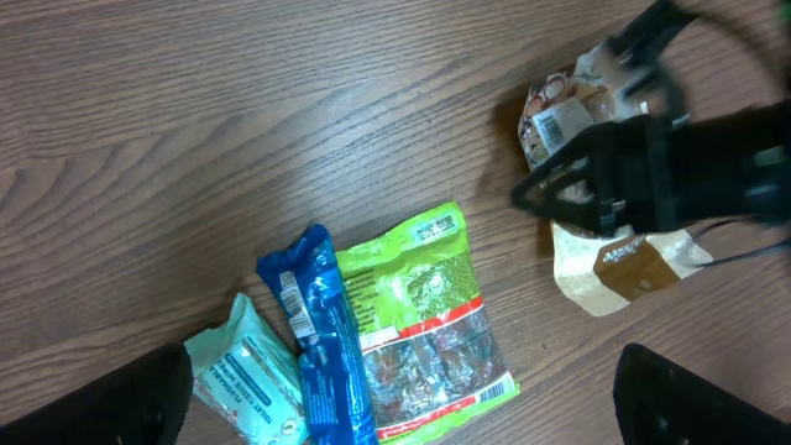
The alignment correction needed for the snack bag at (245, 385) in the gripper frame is 11 cm left and 15 cm down.
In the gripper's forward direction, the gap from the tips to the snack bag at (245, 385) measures 13 cm.
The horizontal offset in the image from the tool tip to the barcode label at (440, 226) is 4 cm right.
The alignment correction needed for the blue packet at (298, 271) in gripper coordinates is 7 cm left and 8 cm down.
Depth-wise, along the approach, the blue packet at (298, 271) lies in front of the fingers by 17 cm.
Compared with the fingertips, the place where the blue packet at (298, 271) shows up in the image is higher.
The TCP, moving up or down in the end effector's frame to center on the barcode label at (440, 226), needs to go 8 cm down.
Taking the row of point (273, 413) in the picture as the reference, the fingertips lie above it.
